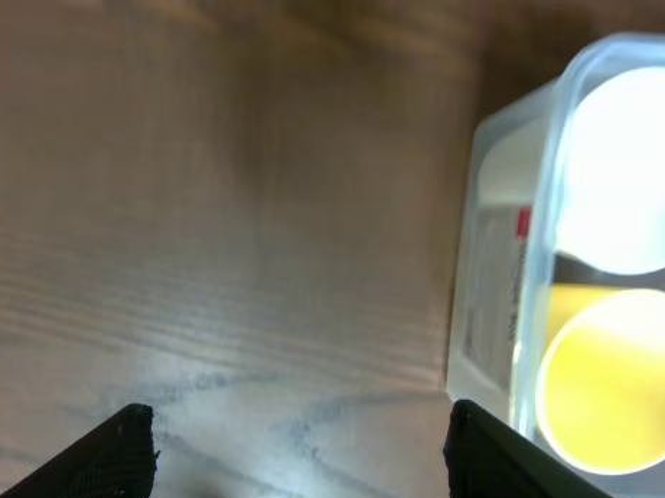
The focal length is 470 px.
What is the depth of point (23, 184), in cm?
24.8
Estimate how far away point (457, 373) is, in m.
0.27
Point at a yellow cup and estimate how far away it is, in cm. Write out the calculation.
Pixel: (628, 368)
Edge pixels: (613, 474), (639, 290)
Apparent size = √((639 − 613)² + (474 − 290)²) = 186 px
True size ≈ 7.9 cm
Distance from the camera = focal length × true size / apparent size = 470 × 7.9 / 186 = 20.0 cm
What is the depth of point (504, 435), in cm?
7.6
